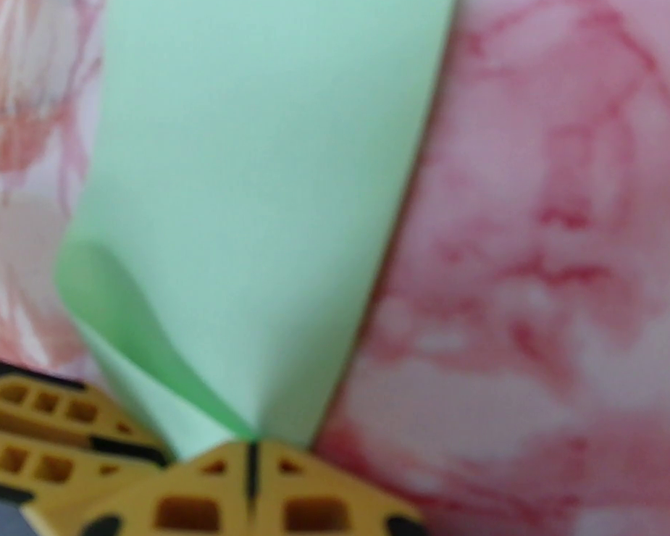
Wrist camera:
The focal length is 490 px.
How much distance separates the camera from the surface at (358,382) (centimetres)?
Estimated at 7.9 cm.
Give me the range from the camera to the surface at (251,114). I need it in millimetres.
79 mm, roughly.
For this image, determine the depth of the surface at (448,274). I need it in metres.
Around 0.066 m.
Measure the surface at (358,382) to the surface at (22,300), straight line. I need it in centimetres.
Roughly 20.5 cm.
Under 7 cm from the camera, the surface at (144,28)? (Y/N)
N
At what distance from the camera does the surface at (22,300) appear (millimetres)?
207 mm, roughly.
